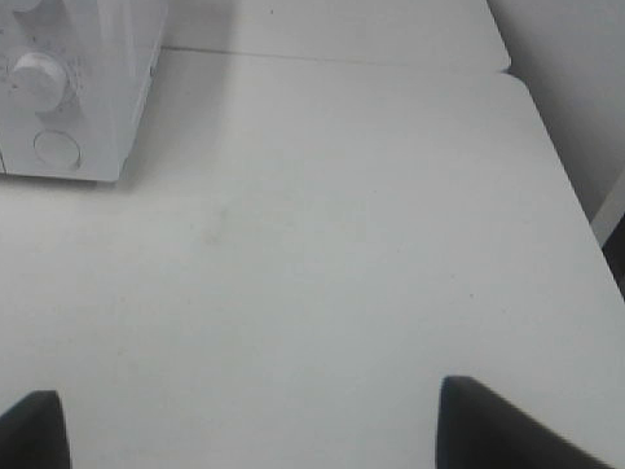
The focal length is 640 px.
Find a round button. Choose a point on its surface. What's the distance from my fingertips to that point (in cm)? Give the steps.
Where the fingertips would meet: pixel (243, 428), depth ~ 12.0 cm
Round button: pixel (56, 148), depth ~ 49.8 cm
Ahead = object depth - fingertip depth = 49.8 - 12.0 = 37.8 cm
Right of the fingertips ~ -14.3 cm
Down from the fingertips ~ -11.7 cm
Total distance = sqrt(ahead**2 + right**2 + down**2) = sqrt(37.8**2 + (-14.3)**2 + (-11.7)**2) = 42.1 cm
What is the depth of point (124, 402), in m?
0.406
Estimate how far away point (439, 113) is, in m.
0.654
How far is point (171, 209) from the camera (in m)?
0.528
